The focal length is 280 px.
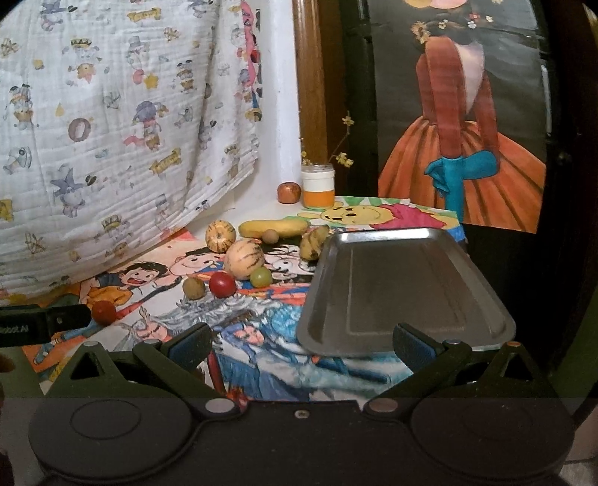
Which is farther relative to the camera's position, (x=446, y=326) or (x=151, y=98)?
(x=151, y=98)

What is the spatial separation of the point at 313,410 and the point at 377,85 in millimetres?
980

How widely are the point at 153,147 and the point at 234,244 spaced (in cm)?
23.4

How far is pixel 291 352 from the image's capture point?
235mm

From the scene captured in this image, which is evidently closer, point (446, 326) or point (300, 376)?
point (300, 376)

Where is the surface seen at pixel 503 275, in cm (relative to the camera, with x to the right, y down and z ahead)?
(73.7, 6.6, 83.0)

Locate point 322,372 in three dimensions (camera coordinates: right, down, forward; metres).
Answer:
(0.016, 0.093, 0.213)

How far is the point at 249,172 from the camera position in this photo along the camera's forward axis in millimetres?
654

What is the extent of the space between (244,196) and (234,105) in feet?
0.77

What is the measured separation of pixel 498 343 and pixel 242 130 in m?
0.62

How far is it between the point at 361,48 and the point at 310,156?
466 mm

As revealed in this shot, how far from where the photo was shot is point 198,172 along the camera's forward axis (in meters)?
0.52

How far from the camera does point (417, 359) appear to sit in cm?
9.6

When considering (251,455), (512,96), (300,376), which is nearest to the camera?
(251,455)

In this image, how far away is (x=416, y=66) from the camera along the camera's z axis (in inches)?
27.45

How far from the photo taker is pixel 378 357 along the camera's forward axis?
0.724 ft

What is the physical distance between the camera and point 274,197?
0.80 metres

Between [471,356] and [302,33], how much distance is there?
2.815 ft

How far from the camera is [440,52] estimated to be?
2.091ft

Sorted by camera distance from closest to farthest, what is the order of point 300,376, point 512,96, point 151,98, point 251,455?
point 251,455
point 300,376
point 151,98
point 512,96

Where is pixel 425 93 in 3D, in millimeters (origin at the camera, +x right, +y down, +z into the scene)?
(399, -530, 725)

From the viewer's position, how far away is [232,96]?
1.751ft
